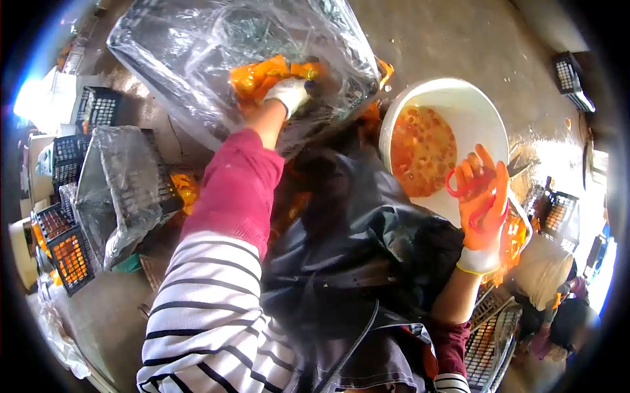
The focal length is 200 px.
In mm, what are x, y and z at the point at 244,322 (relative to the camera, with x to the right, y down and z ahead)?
(-47, 86, 106)

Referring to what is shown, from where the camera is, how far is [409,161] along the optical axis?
53.3 cm

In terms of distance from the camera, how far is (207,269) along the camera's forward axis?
0.424 feet

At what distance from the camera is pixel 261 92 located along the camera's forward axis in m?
0.450

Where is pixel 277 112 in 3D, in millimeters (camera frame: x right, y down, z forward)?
(-65, -133, 320)

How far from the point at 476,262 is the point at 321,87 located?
490 mm

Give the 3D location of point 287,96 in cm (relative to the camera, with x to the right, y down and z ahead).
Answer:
(-5.6, -18.2, 35.7)

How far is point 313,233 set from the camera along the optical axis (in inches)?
11.76

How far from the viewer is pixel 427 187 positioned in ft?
1.782

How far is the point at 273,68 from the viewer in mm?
427

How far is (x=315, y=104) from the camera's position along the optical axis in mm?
439

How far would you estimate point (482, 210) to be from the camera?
0.227m

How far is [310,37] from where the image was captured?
0.361m
